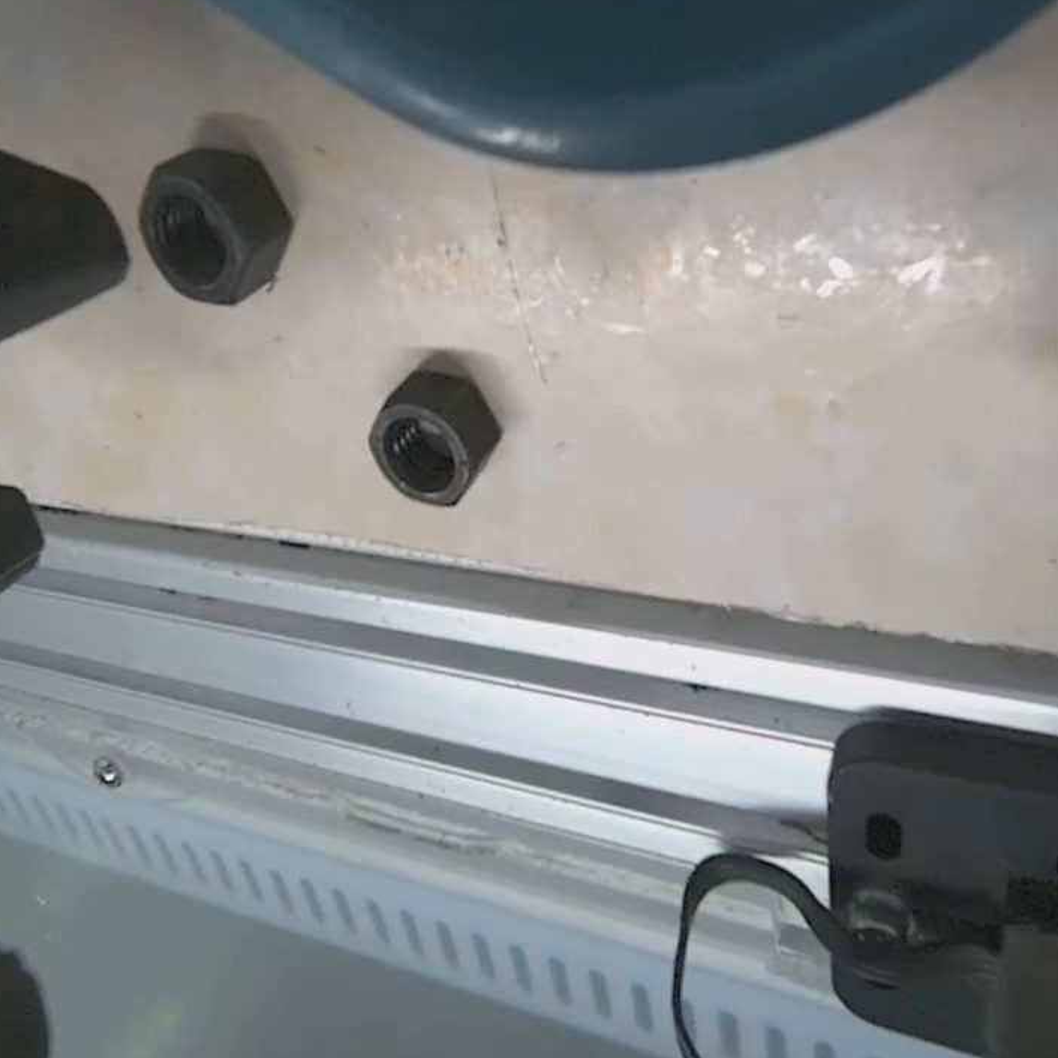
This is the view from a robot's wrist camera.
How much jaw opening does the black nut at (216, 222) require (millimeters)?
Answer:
about 26 millimeters
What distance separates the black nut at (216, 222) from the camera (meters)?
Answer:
about 0.178 meters
